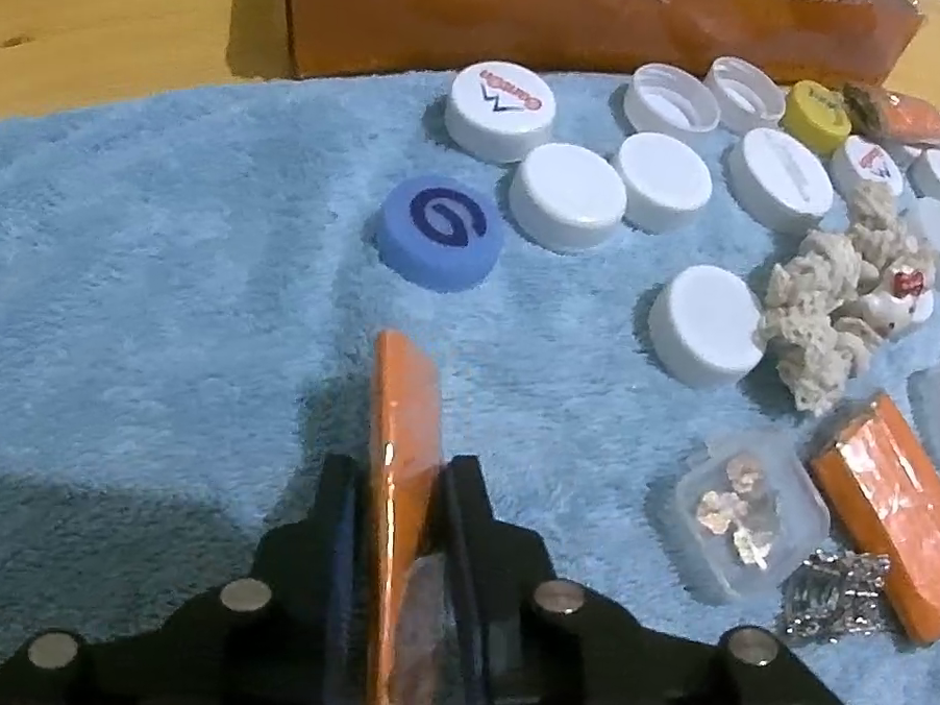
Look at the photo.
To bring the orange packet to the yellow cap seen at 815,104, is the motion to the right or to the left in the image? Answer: right
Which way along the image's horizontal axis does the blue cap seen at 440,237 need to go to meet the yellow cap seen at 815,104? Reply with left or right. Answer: right
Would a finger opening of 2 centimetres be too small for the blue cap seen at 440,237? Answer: Yes.
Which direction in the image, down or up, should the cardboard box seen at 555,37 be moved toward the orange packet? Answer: down
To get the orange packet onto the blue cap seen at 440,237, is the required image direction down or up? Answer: up
